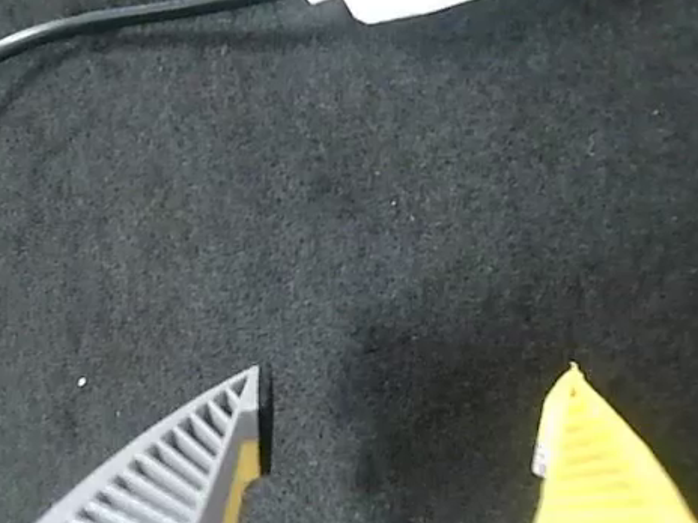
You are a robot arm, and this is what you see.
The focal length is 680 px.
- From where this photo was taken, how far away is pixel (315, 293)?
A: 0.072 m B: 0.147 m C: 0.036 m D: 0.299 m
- B
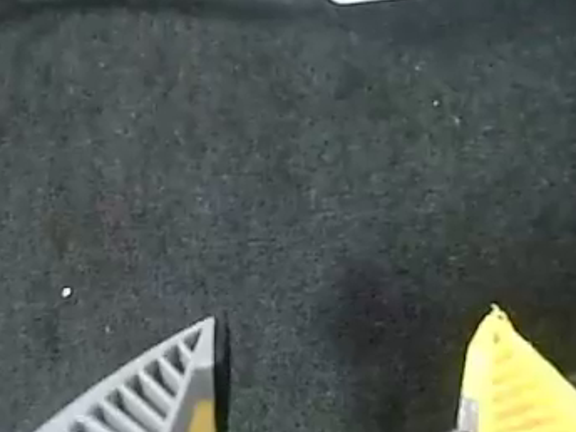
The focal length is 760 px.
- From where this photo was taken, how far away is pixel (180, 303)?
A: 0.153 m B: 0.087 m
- A
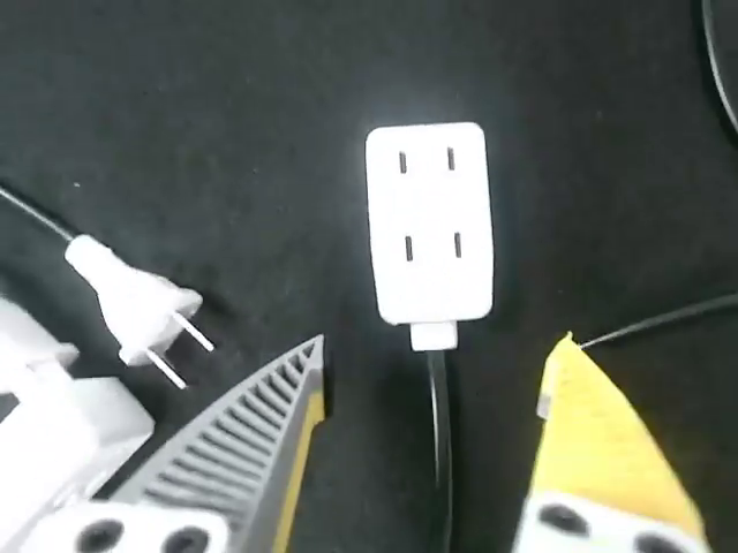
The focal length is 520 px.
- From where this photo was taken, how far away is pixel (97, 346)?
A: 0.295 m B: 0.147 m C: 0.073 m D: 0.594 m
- B
